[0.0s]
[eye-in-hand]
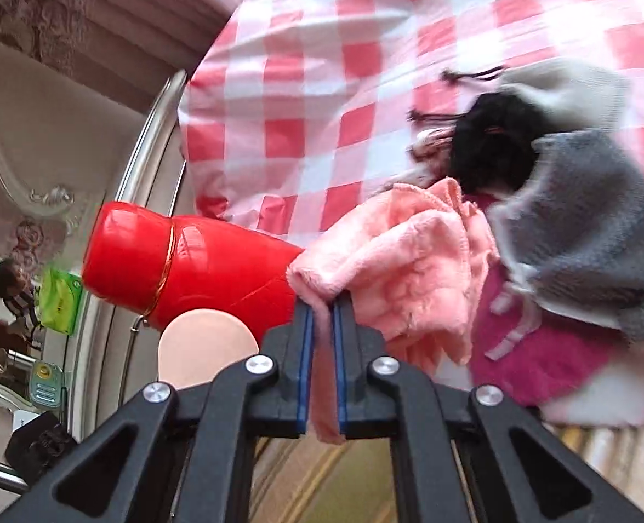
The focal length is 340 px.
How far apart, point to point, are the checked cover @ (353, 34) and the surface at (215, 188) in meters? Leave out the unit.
0.292
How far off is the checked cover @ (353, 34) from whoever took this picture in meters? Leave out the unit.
0.376
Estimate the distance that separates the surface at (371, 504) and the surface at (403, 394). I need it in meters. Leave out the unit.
0.174
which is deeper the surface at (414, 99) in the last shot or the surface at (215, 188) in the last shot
surface at (215, 188) in the last shot
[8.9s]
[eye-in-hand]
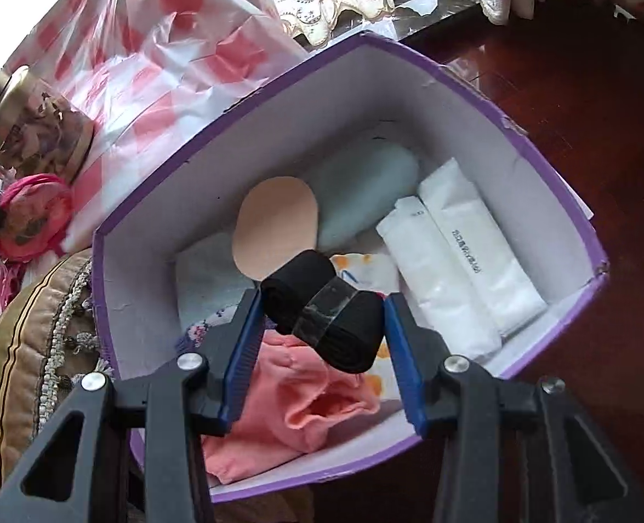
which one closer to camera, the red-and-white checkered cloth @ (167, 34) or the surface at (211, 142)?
surface at (211, 142)
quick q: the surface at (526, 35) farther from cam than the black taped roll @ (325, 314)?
Yes.
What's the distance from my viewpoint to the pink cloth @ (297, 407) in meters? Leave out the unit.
0.217
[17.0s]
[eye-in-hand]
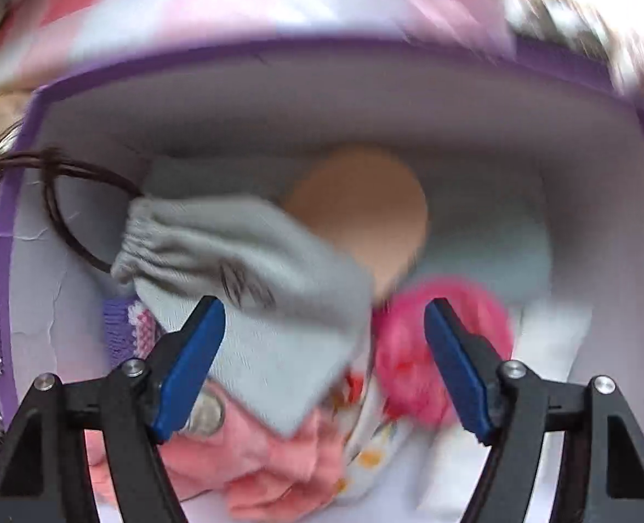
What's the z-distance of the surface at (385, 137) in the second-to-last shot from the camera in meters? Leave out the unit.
0.284
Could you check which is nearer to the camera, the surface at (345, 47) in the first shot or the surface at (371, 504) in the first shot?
surface at (371, 504) in the first shot
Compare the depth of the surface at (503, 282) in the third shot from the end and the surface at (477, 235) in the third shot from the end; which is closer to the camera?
surface at (477, 235) in the third shot from the end
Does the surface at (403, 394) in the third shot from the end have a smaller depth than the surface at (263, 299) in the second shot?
Yes.
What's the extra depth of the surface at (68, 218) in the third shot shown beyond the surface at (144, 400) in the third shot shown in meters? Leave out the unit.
0.069
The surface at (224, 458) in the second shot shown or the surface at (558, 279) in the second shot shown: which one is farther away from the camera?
surface at (224, 458) in the second shot shown
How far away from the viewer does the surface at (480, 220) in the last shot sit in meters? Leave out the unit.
0.178
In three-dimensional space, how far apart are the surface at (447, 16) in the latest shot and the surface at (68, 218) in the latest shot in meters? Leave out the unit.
0.204
